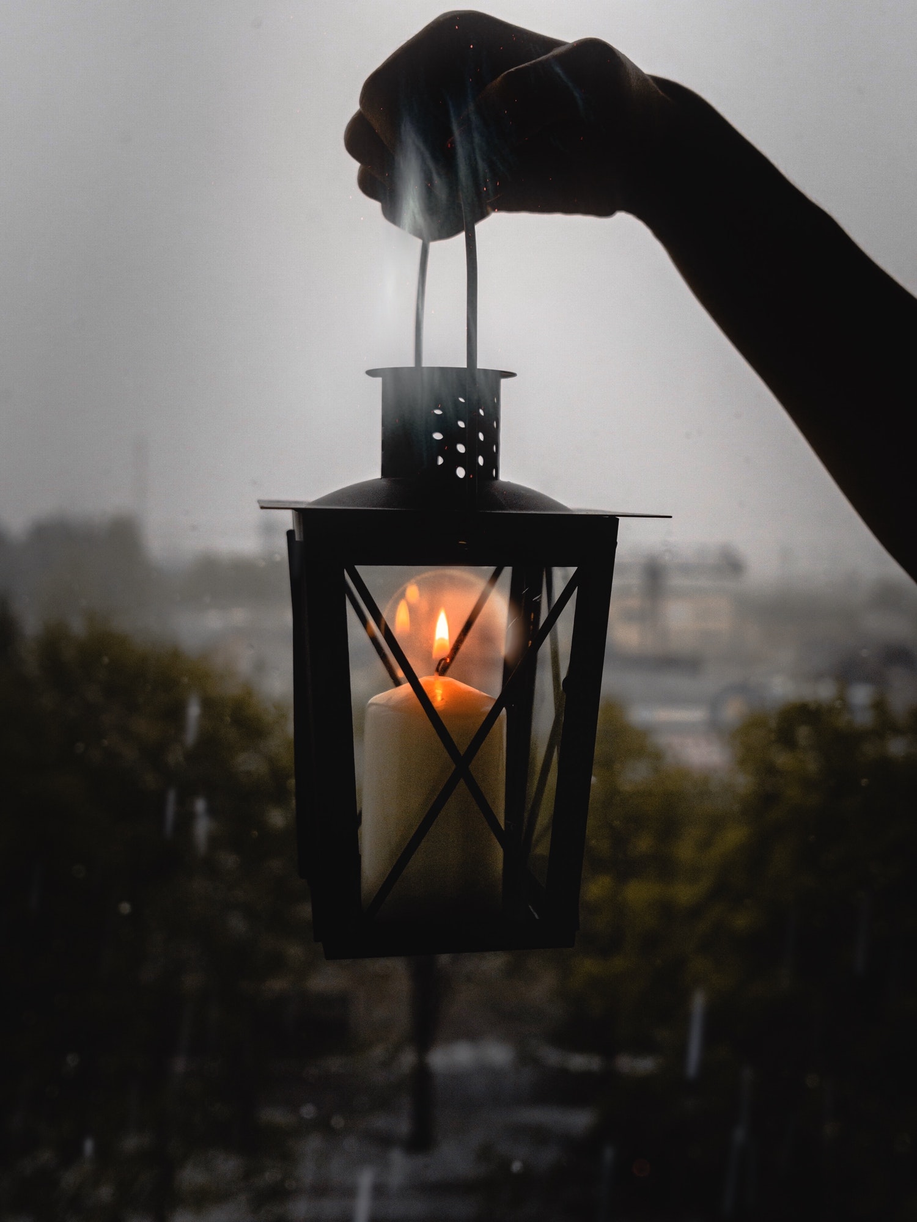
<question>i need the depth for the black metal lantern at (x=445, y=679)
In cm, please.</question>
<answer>about 47.6 centimetres</answer>
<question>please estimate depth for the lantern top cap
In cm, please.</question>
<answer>about 45.0 centimetres</answer>
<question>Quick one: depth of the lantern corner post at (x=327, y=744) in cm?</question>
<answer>about 45.4 centimetres</answer>
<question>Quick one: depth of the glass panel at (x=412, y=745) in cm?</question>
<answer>about 45.9 centimetres</answer>
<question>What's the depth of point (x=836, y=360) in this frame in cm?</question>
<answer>about 55.1 centimetres</answer>
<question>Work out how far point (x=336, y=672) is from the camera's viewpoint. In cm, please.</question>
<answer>about 45.2 centimetres</answer>
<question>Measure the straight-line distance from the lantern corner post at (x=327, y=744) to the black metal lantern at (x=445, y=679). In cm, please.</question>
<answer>about 5.1 centimetres</answer>
